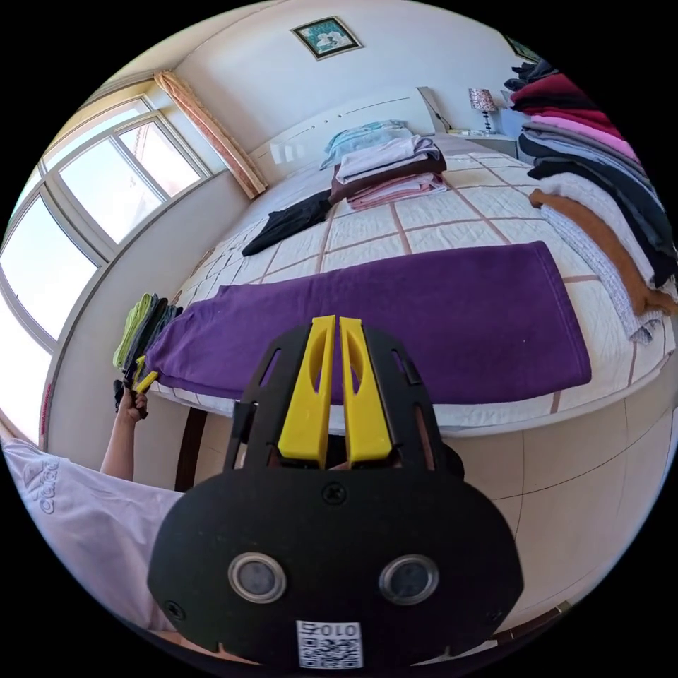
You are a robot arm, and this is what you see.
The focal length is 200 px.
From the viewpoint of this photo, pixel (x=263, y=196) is 133.1 centimetres away.
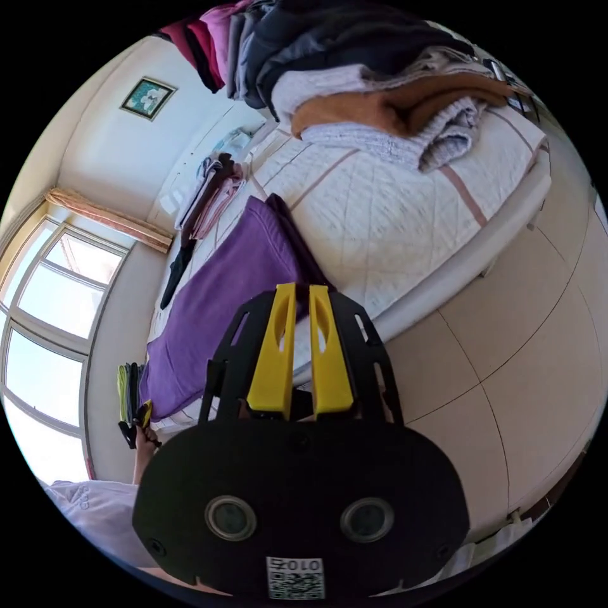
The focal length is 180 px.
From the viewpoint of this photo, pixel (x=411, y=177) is 10.7 centimetres away.
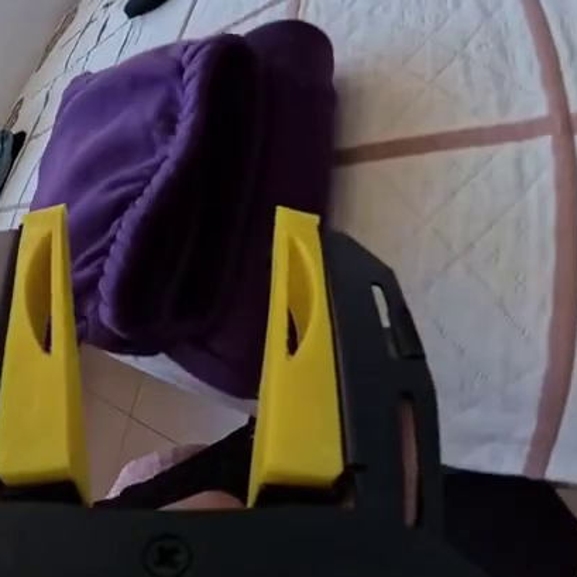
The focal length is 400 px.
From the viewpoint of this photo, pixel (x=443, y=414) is 17.6 centimetres away.
